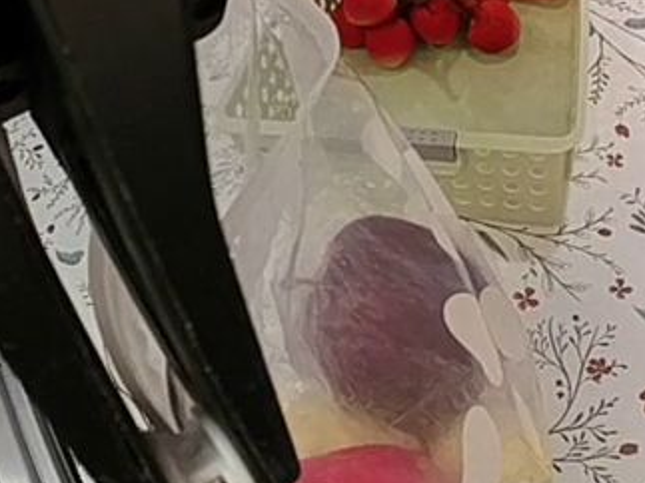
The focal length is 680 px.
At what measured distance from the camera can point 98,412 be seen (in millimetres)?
65

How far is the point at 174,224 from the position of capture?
6.7 cm

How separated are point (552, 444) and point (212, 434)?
289 millimetres

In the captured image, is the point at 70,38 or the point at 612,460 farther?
the point at 612,460

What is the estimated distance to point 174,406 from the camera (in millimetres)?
77

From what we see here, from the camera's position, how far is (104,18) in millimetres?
62

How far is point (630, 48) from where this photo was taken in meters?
0.455

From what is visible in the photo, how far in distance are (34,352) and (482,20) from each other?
45.2cm

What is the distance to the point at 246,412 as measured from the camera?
0.235ft

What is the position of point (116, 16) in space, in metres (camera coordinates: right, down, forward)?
(-0.020, -0.022, 0.063)

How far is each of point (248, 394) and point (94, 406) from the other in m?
0.016

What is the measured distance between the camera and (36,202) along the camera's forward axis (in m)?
0.513

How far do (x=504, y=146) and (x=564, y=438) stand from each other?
0.486 ft

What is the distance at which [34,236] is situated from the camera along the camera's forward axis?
0.060m

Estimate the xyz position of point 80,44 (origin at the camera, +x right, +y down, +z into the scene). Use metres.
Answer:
(-0.023, -0.019, 0.062)

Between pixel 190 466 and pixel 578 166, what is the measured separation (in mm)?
387

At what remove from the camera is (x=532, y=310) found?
0.364 m

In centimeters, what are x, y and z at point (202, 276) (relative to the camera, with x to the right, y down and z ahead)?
(-1.2, 0.4, 6.8)

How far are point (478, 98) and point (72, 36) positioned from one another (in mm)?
425
